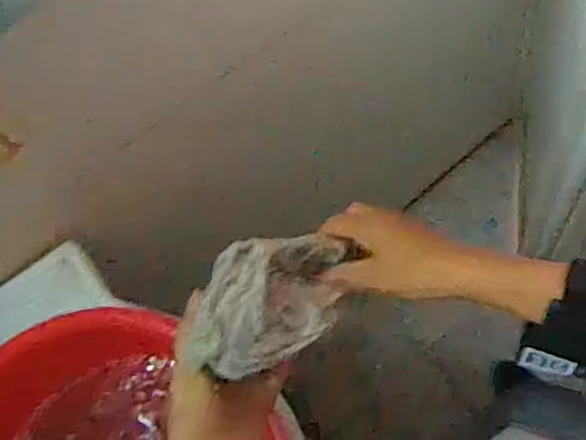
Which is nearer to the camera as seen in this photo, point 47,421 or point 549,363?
point 549,363

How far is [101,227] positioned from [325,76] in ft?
1.503

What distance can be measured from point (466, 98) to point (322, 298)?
1.089 meters

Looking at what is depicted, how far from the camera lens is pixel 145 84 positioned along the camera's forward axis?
0.935 metres

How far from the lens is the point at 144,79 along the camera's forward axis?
93.1 centimetres

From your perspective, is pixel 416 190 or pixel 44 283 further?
pixel 416 190

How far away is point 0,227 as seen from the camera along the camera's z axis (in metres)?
0.847

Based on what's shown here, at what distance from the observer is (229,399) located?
0.481 metres

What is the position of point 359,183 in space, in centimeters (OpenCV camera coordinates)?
(14.9, -7.9, 134.5)

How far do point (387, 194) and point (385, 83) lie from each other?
0.280 m

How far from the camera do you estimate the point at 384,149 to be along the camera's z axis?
1.353 m

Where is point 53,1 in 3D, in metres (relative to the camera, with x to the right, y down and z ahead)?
(-0.257, -0.247, 0.761)

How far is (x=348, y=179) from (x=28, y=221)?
2.042 feet

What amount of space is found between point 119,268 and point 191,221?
0.412 feet

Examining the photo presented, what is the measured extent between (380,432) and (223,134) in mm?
780

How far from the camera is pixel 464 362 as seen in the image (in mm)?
1417

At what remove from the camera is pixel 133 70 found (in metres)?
0.910

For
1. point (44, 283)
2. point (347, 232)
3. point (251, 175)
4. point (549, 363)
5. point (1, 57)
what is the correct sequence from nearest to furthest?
point (549, 363) < point (347, 232) < point (1, 57) < point (44, 283) < point (251, 175)

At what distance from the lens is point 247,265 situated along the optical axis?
461mm

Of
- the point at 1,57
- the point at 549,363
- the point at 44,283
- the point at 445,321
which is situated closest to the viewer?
the point at 549,363

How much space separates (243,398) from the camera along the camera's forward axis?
1.604 ft

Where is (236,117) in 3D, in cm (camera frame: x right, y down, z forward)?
(-8.5, -17.1, 107.3)

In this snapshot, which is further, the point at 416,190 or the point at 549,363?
the point at 416,190
